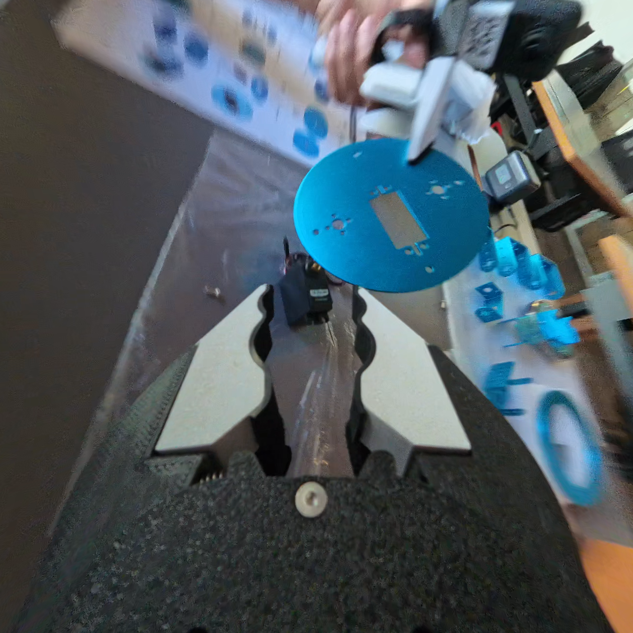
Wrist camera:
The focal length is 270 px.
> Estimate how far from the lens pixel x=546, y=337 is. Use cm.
37.3 cm
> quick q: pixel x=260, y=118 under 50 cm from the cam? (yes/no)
yes
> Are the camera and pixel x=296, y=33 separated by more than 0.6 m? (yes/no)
no
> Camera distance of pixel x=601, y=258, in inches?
125.0 in
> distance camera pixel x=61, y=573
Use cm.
4.4 cm
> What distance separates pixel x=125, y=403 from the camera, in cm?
14.8 cm
